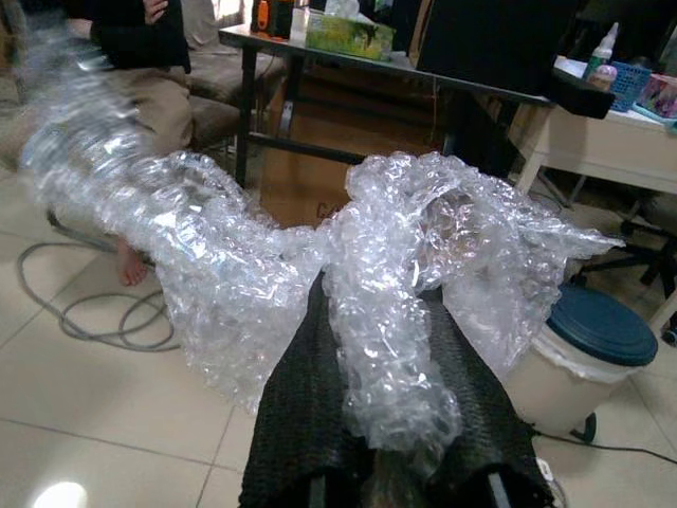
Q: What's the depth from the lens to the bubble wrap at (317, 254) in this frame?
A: 11.6 centimeters
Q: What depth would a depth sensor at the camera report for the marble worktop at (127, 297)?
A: not visible
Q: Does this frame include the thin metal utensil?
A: no
